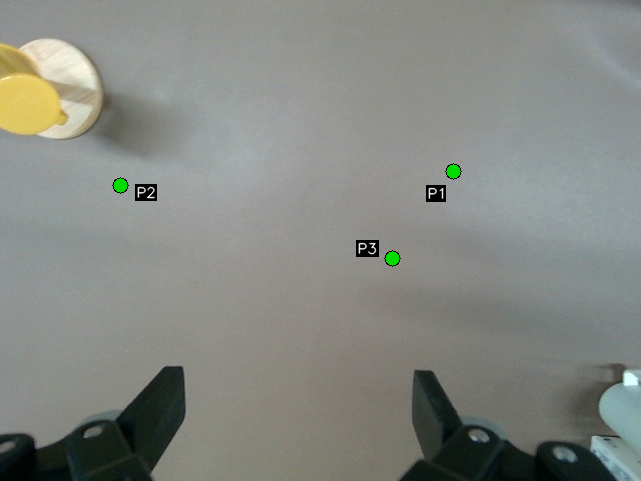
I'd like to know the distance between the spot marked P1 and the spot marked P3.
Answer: 145 mm.
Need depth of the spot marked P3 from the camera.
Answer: 553 mm.
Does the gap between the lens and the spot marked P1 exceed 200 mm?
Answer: Yes.
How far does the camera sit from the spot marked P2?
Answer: 553 mm.
